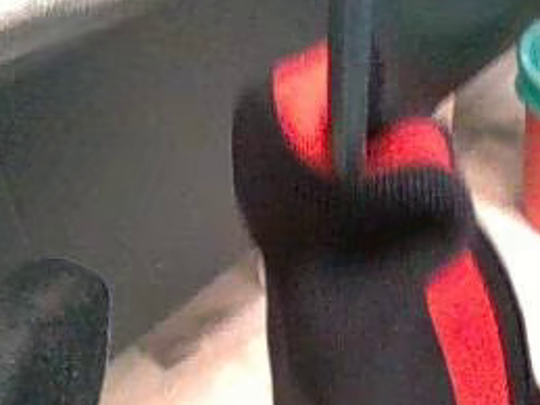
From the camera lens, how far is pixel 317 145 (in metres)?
0.104

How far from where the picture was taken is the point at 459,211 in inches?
4.26

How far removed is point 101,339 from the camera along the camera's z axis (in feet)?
0.332

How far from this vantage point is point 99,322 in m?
0.099

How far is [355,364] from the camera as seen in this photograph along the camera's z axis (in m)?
0.114
